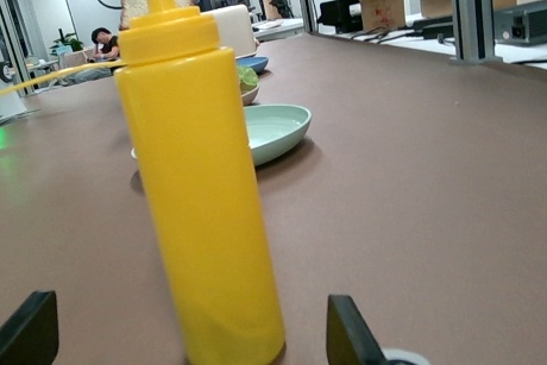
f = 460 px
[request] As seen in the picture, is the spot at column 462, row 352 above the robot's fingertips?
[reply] no
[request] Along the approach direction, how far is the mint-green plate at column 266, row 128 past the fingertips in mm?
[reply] 391
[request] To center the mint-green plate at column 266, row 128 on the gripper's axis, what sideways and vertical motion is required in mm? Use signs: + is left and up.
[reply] (-63, 23)
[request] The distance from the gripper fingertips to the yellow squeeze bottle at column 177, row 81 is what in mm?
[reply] 79
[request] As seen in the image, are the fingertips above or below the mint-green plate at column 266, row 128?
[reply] below
